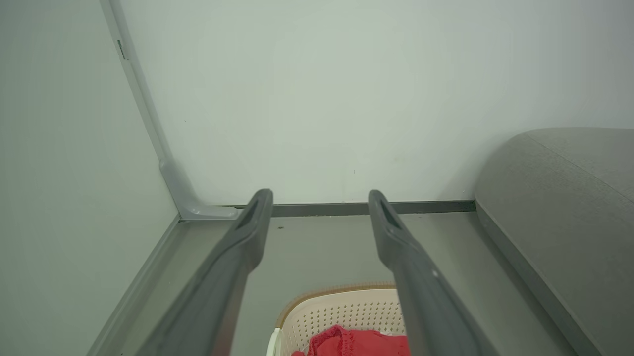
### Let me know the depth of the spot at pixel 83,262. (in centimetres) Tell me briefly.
From where the picture was taken, the spot at pixel 83,262 is about 37.5 centimetres away.

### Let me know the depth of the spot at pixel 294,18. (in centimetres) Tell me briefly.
From where the picture was taken, the spot at pixel 294,18 is about 46.6 centimetres away.

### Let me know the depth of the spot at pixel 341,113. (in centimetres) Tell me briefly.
From where the picture was taken, the spot at pixel 341,113 is about 58.2 centimetres away.

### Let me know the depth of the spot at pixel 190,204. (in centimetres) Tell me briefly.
From where the picture was taken, the spot at pixel 190,204 is about 65.2 centimetres away.

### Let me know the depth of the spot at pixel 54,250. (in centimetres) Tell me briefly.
From where the picture was taken, the spot at pixel 54,250 is about 32.8 centimetres away.

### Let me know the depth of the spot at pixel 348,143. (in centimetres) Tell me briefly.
From where the picture was taken, the spot at pixel 348,143 is about 62.8 centimetres away.

